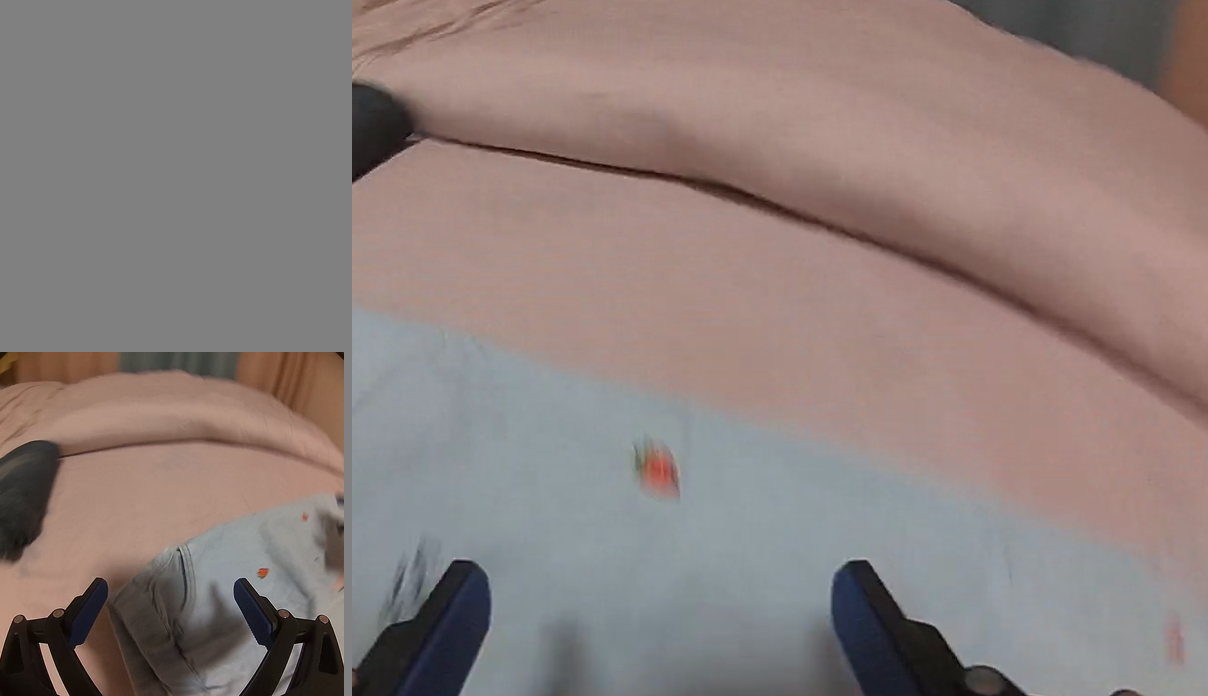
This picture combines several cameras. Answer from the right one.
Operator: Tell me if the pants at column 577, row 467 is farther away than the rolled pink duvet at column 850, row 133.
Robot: nope
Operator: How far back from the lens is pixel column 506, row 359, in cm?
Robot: Its depth is about 20.1 centimetres.
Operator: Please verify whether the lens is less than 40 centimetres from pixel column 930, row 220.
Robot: yep
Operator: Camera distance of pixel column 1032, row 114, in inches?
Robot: Maybe 13.3 inches.
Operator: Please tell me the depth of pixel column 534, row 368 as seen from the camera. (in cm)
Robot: The depth is 20.0 centimetres.
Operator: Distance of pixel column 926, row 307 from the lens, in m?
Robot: Around 0.263 metres.
